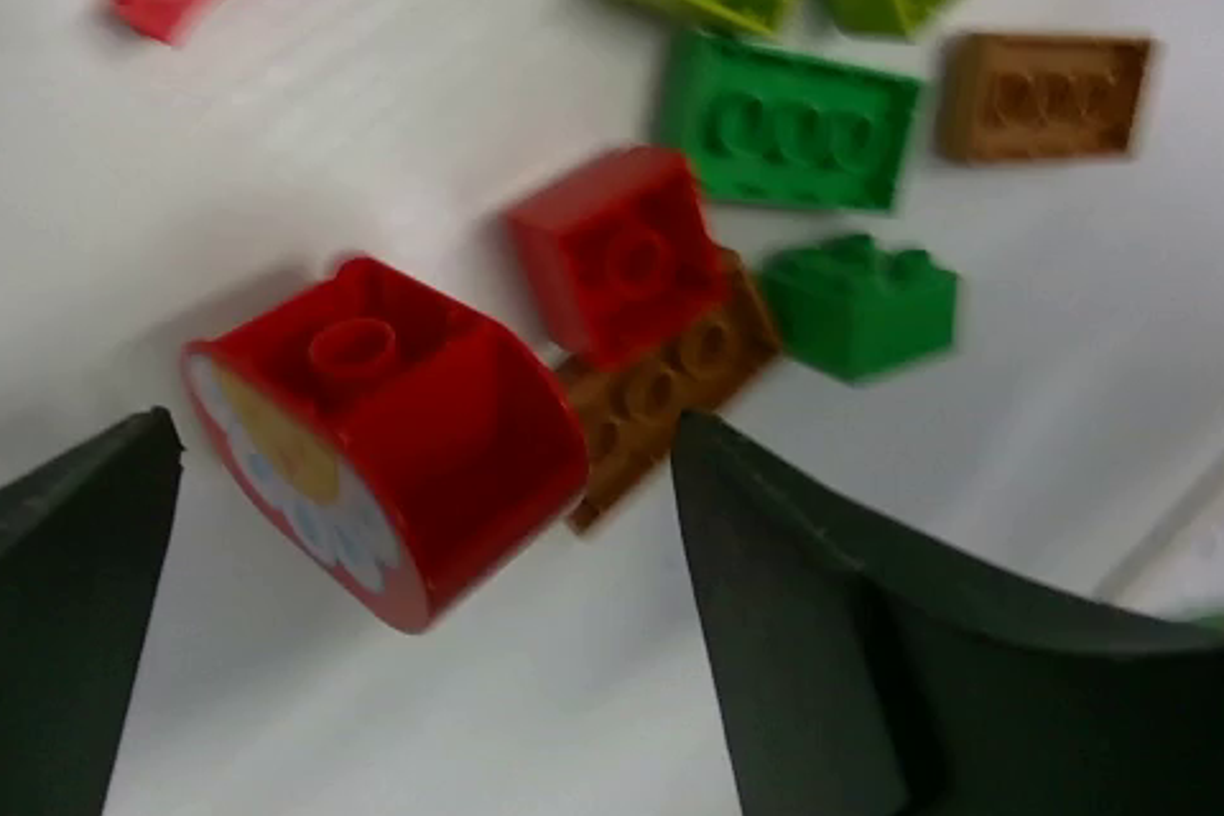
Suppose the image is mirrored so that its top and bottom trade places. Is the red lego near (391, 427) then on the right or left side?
left

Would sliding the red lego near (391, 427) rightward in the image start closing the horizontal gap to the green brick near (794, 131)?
yes

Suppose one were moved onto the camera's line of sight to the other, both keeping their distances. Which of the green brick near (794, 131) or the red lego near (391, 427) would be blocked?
the green brick

